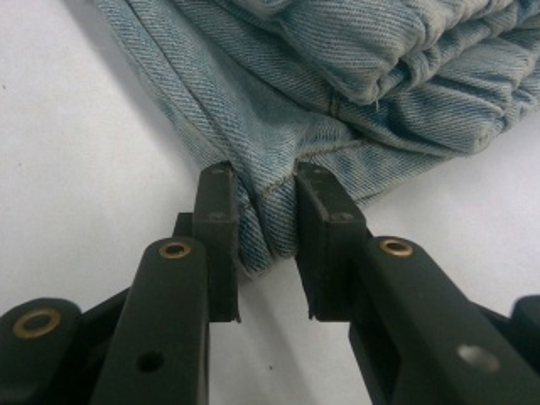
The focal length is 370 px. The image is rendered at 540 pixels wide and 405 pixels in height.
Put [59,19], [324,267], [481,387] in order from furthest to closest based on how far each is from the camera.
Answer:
[59,19] > [324,267] > [481,387]

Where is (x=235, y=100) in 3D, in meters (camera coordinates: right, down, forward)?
(-0.008, -0.024, 0.087)

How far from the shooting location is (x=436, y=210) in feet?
0.429

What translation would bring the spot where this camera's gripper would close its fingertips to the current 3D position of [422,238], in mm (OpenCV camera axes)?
(51, 6, 13)

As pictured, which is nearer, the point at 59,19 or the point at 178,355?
the point at 178,355

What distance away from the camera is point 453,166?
0.138m

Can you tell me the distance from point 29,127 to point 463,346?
0.116 m

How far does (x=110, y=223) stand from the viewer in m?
0.101

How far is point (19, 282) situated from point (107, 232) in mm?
25

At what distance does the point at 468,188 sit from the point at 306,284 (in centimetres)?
8.8

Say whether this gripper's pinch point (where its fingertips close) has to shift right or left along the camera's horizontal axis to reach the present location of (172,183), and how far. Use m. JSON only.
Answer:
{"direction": "left", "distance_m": 0.028}

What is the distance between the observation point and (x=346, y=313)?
0.239 feet

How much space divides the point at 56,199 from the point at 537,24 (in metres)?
0.148

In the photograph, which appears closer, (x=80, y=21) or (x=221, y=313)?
(x=221, y=313)

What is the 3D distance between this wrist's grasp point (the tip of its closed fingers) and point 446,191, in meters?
0.067

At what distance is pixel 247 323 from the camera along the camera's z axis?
0.103 metres

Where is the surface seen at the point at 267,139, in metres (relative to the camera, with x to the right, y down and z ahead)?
(-0.001, -0.015, 0.086)

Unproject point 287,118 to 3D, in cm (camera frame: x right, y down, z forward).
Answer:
(0.4, -2.1, 9.4)

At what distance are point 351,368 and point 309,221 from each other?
0.057m

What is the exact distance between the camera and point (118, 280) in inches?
3.82

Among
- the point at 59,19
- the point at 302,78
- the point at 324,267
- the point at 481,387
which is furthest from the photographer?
the point at 59,19

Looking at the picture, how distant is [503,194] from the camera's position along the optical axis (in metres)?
0.140

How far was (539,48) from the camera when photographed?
11.7 cm

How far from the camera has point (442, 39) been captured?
9.8 centimetres

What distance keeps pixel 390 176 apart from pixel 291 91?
38 millimetres

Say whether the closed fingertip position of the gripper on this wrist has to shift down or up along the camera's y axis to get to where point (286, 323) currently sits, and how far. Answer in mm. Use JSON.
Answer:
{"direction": "down", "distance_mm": 28}

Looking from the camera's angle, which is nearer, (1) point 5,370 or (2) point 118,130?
(1) point 5,370
